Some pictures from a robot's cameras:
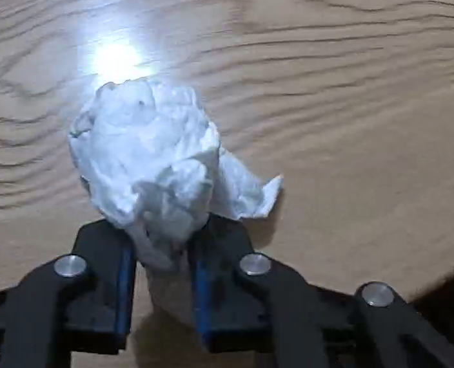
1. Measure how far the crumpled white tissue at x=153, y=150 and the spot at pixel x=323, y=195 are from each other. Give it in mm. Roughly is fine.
75 mm
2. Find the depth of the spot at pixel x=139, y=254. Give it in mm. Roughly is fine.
96 mm
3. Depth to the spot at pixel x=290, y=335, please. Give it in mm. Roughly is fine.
67 mm
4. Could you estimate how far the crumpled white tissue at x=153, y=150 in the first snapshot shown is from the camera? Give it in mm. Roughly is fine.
93 mm
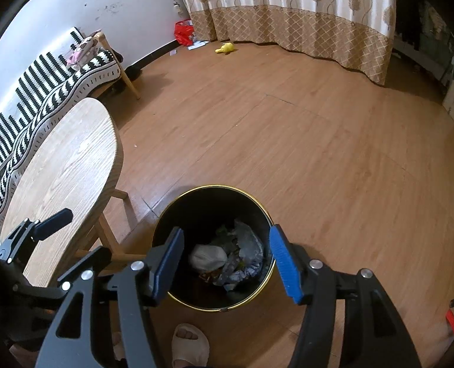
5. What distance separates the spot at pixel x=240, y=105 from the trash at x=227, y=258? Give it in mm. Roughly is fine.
741 mm
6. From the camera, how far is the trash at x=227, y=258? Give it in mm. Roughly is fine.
471 mm
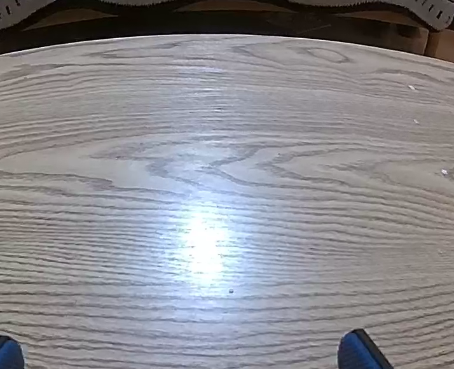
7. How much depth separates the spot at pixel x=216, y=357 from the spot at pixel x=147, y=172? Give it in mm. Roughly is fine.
83 mm
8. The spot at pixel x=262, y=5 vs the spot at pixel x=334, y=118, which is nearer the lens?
The spot at pixel x=334, y=118
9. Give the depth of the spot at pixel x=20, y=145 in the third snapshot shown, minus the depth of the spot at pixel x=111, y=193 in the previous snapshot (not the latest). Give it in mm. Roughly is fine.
83 mm
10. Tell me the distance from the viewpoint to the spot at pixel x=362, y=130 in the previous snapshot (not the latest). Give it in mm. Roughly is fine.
667 mm
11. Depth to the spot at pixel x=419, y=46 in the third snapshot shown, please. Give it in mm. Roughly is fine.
1513 mm
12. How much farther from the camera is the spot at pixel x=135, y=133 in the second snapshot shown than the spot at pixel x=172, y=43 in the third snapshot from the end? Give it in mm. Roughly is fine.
783 mm
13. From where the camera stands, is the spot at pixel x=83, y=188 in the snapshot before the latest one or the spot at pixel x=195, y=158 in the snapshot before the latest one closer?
The spot at pixel x=83, y=188 in the snapshot before the latest one
